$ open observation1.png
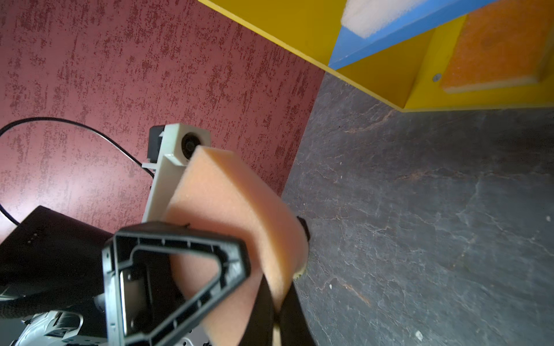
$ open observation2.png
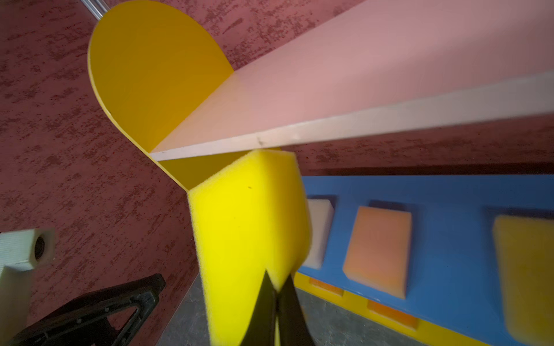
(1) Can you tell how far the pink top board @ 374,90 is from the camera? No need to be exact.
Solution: 9 cm
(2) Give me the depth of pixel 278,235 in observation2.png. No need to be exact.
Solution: 8 cm
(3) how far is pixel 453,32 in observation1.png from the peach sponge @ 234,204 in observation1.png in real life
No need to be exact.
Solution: 33 cm
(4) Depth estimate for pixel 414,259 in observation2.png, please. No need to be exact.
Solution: 26 cm
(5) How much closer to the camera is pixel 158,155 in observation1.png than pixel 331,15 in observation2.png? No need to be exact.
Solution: 15 cm
